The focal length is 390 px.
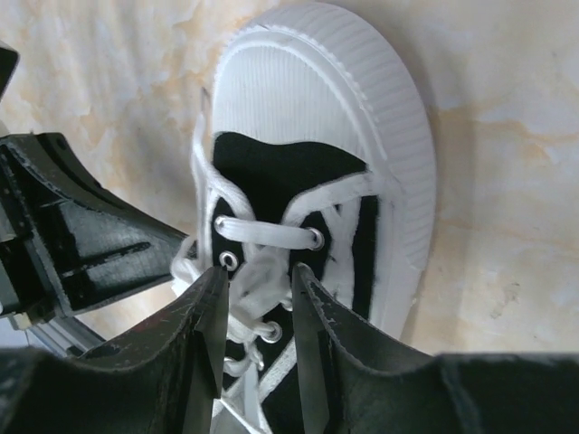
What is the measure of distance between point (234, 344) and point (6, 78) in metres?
0.19

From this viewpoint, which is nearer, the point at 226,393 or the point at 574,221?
the point at 574,221

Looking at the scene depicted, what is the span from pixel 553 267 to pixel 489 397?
135 mm

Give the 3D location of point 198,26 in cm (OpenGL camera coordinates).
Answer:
(-5.0, 10.3, -21.0)

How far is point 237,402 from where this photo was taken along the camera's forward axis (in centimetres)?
16.6

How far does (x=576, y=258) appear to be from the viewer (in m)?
0.14

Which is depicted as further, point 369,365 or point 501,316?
point 501,316

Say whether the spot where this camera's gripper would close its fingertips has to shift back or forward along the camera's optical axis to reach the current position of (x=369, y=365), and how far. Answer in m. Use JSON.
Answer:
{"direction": "back", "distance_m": 0.084}

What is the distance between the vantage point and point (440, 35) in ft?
0.47

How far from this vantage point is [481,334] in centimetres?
16.6

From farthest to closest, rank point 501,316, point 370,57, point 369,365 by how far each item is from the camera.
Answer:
point 501,316 → point 370,57 → point 369,365

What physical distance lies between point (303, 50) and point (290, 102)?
18 millimetres

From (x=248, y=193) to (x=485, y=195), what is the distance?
91mm

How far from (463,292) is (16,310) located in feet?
0.69

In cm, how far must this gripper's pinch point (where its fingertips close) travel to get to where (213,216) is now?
3.8

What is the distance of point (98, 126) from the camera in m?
0.31

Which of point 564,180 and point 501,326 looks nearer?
point 564,180

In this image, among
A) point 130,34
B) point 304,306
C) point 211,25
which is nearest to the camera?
point 304,306

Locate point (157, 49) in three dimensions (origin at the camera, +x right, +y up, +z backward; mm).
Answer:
(-81, 103, -235)

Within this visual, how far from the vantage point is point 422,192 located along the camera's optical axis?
0.477 ft

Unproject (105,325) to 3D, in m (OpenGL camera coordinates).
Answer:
(-0.207, -0.122, -0.424)

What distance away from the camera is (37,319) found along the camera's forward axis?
0.631ft

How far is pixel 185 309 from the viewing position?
9.5 centimetres

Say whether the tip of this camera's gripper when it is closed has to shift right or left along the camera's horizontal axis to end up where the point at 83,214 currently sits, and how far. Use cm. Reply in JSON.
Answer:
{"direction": "left", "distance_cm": 10.0}

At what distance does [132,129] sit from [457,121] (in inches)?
8.67

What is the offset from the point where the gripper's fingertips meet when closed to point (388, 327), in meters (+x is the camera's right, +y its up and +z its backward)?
(0.052, -0.024, -0.013)

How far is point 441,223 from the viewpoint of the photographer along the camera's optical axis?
16.2 centimetres
